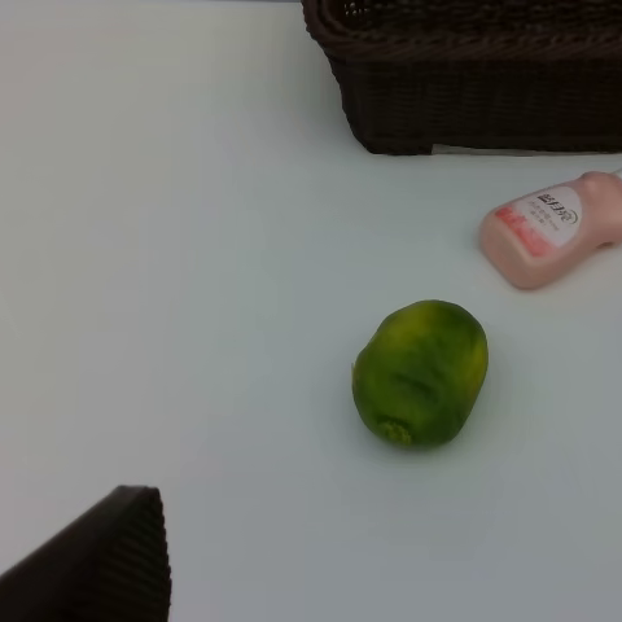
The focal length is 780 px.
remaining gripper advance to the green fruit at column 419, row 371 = 0.22 meters
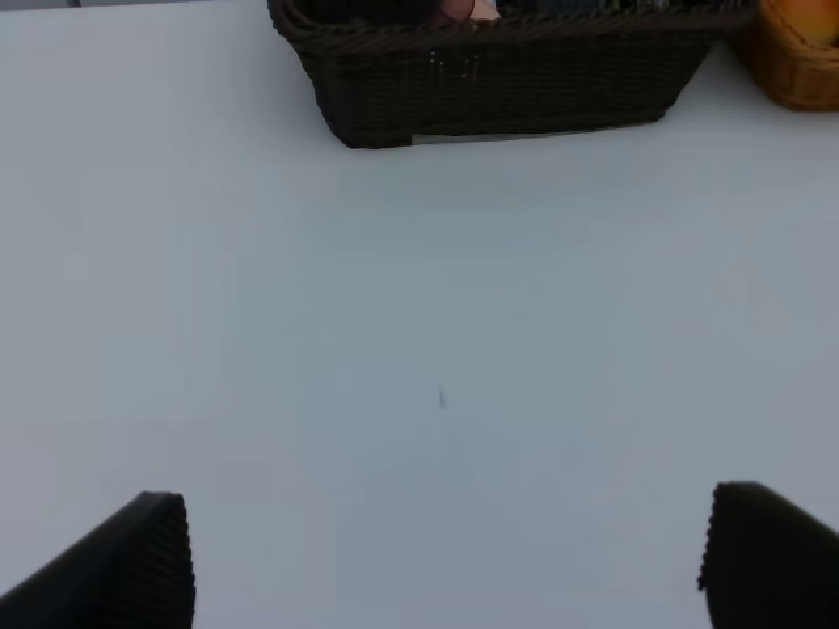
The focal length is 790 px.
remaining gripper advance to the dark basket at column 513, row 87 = 0.38 meters
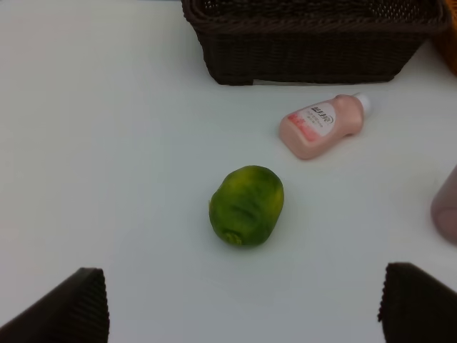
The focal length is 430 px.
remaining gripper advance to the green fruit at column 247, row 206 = 0.22 meters
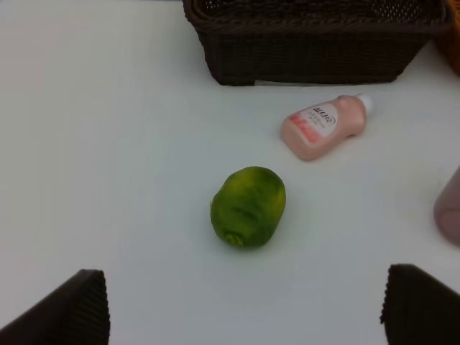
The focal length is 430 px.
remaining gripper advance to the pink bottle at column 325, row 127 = 0.32 meters
